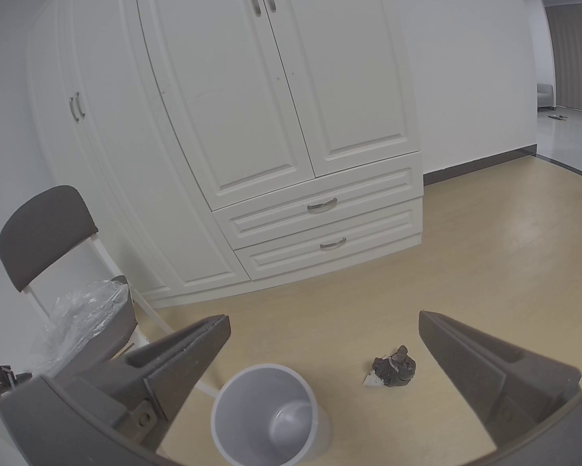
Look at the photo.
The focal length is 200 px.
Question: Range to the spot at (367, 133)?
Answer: Estimated at 58.9 centimeters.

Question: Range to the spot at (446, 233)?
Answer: Estimated at 81.6 centimeters.

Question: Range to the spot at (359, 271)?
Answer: Estimated at 85.7 centimeters.

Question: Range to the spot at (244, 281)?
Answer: Estimated at 95.5 centimeters.

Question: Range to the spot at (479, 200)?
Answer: Estimated at 88.8 centimeters.

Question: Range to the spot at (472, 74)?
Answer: Estimated at 77.8 centimeters.

